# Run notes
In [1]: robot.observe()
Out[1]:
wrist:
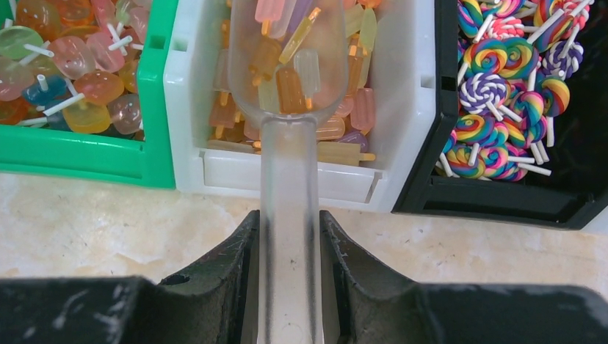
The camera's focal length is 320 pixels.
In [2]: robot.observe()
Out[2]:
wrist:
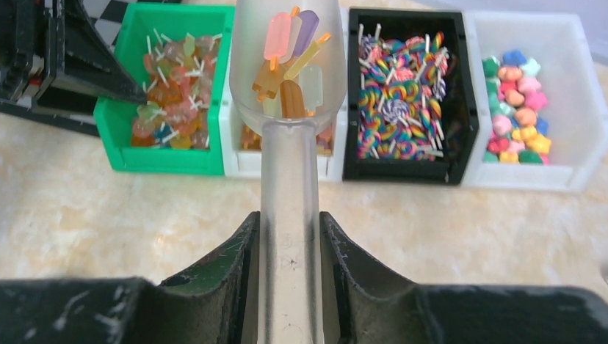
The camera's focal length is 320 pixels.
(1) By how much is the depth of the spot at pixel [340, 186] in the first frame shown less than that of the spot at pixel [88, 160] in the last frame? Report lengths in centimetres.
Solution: 19.5 cm
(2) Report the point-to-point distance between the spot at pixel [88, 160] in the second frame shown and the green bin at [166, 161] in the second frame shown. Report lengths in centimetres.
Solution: About 11.9 cm
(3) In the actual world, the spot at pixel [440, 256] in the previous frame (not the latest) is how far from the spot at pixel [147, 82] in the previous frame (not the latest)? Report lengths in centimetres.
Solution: About 20.0 cm
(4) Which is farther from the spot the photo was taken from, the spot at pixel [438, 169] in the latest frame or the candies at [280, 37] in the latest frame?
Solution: The spot at pixel [438, 169] in the latest frame
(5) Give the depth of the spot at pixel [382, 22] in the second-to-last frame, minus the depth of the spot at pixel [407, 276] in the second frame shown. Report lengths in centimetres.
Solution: -11.9 cm
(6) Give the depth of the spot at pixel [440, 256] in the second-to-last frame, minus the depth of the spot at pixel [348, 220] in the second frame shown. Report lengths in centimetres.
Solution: -13.0 cm
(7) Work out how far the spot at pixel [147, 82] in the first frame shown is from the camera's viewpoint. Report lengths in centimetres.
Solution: About 13.3 cm
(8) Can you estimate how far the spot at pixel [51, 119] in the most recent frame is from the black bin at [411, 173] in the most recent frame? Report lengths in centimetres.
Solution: About 41.2 cm
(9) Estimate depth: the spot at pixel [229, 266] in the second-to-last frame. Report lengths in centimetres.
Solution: About 8.3 cm
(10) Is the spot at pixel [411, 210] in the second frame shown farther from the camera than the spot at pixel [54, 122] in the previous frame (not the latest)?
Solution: Yes
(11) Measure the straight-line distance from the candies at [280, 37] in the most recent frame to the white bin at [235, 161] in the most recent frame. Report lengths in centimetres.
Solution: About 19.5 cm
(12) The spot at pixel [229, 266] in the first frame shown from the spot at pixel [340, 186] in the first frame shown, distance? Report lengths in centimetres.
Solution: About 10.0 cm
